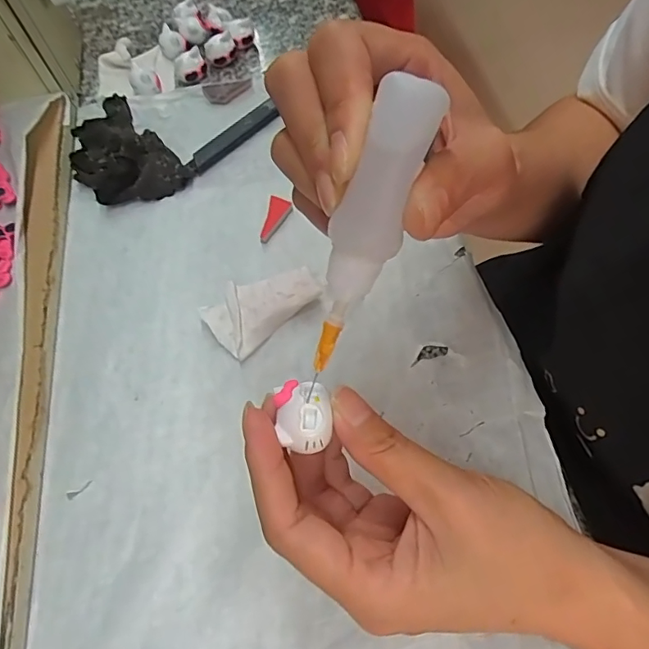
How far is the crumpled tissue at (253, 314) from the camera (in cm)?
29.0
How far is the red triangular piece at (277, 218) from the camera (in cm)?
32.6
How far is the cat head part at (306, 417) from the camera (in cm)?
17.3
